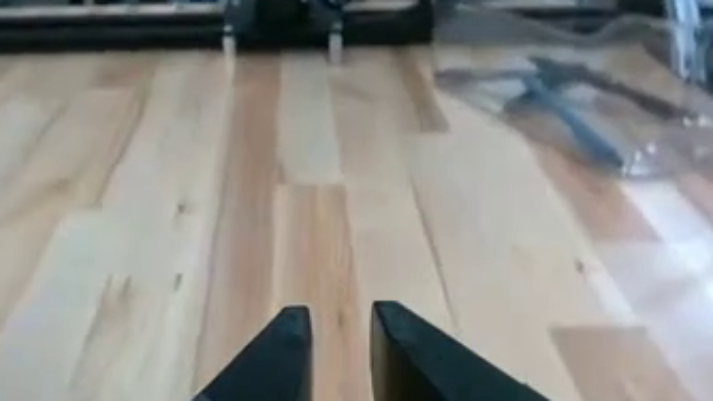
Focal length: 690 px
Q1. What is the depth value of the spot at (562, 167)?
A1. 503 mm

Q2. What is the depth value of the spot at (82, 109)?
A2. 571 mm

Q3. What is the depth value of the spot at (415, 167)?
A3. 496 mm

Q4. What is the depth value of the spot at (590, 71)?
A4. 605 mm

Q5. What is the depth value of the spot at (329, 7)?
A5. 732 mm

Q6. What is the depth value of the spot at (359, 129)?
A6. 551 mm

